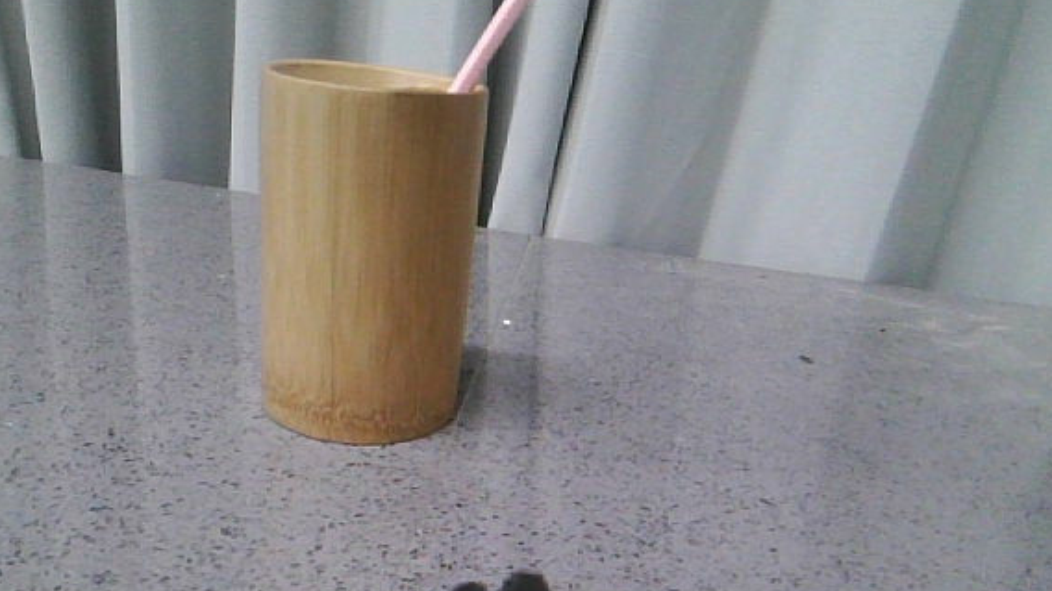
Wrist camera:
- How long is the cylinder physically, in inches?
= 5.8
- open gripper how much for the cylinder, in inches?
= 2.9
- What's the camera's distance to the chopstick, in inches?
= 13.3
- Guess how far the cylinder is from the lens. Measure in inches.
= 12.2
